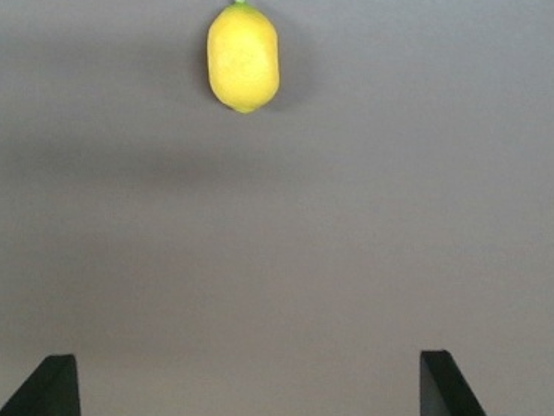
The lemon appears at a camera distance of 46 cm.
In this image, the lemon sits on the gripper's left.
